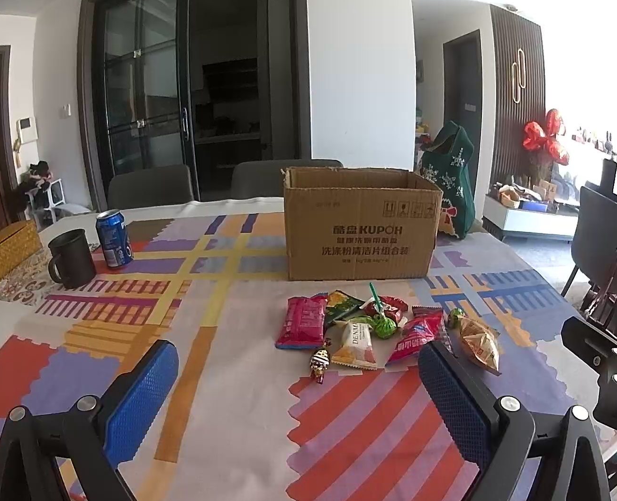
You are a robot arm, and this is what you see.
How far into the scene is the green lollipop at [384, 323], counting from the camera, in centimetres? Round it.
about 33 cm

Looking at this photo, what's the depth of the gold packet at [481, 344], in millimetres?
about 264 mm

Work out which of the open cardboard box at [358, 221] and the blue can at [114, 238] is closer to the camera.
the open cardboard box

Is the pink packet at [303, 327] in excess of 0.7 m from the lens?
no

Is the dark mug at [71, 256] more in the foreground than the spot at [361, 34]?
yes

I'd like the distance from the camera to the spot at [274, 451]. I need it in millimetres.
about 203 mm

